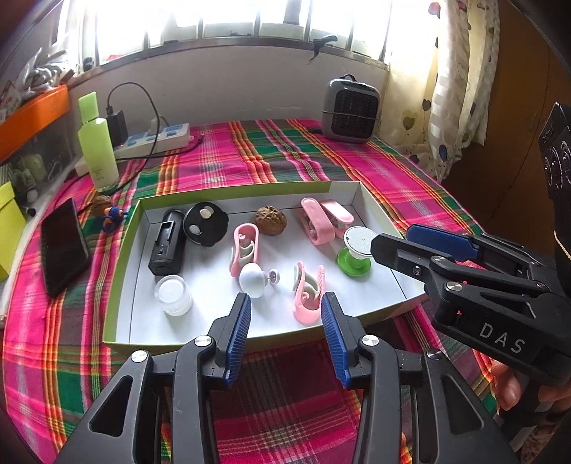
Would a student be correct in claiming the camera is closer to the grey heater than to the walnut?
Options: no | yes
no
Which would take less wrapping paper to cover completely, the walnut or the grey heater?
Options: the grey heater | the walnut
the walnut
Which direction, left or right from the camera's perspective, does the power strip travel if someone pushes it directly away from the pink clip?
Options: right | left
left
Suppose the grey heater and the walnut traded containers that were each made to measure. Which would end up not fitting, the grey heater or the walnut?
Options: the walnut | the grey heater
the grey heater
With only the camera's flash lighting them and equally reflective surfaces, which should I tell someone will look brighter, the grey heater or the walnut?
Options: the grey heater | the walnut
the walnut
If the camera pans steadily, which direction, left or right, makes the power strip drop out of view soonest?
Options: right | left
right
